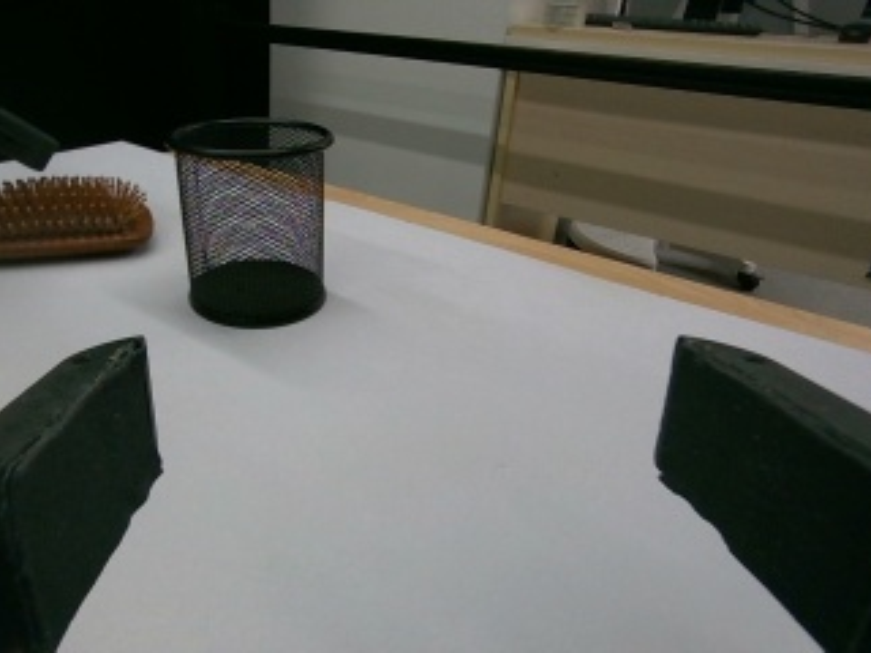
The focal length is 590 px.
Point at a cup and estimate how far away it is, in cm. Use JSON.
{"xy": [249, 159], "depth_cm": 28.6}
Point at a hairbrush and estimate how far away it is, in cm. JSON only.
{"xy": [42, 216], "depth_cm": 40.7}
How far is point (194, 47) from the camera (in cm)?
147.1
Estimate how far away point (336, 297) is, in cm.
37.0
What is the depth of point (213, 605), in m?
0.181
